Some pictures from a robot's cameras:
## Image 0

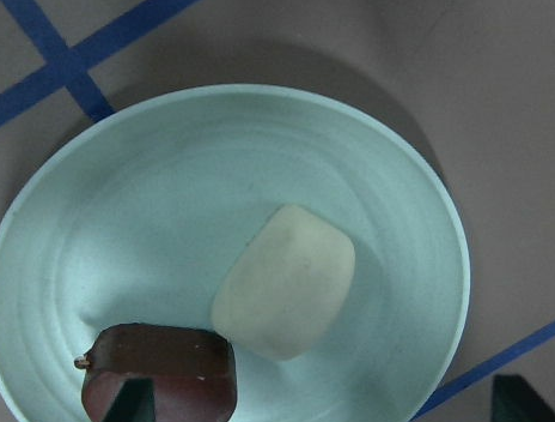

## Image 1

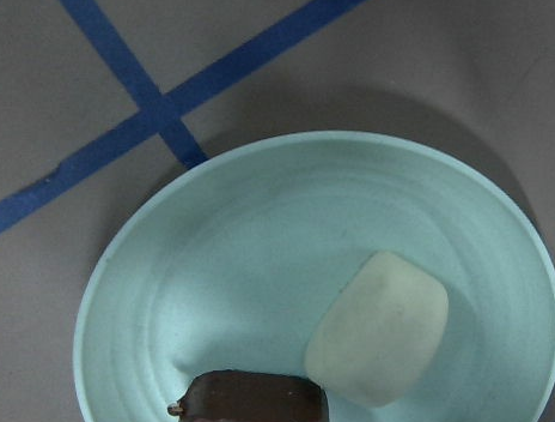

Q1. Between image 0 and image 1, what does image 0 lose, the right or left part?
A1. left

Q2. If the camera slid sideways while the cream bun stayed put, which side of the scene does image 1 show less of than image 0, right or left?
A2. right

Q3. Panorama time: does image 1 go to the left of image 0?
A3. yes

